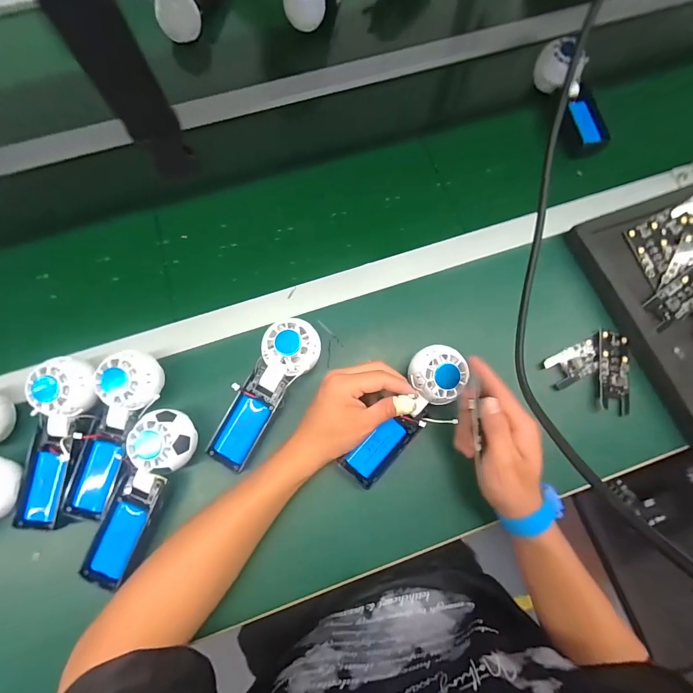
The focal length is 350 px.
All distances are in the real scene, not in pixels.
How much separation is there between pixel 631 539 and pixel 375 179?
71.2 centimetres

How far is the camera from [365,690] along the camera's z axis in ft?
1.013

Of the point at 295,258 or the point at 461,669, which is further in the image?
the point at 295,258

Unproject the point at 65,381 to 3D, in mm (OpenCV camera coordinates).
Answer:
(-284, 36, 353)

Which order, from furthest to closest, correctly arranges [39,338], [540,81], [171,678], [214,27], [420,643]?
[214,27] > [540,81] > [39,338] > [420,643] > [171,678]

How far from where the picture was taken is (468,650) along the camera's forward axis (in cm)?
32.4

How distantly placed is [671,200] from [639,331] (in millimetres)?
188

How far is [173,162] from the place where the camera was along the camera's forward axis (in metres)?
0.224

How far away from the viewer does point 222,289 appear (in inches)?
18.25

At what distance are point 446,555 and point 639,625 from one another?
0.324 metres

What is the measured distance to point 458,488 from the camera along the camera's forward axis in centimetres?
40.4

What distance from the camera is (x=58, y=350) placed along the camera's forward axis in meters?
0.454

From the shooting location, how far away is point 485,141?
20.98 inches

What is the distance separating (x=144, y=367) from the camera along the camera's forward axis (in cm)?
36.5

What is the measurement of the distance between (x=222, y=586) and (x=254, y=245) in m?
0.388

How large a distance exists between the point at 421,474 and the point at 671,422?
30.0 centimetres

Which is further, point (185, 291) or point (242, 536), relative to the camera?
point (185, 291)

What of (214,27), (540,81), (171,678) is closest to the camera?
(171,678)

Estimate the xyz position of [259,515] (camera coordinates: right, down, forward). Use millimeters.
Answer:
(-82, 158, 328)

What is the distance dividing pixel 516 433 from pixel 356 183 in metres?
0.381

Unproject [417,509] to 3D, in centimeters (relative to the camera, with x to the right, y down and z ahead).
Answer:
(8.6, 19.6, 41.9)

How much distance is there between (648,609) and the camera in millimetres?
521
